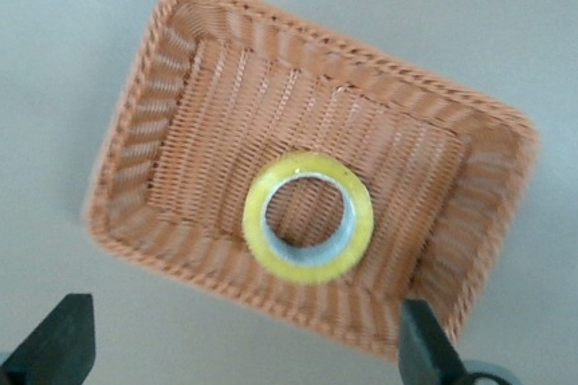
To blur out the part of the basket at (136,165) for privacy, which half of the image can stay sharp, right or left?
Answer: Right.
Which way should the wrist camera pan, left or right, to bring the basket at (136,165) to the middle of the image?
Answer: Left.
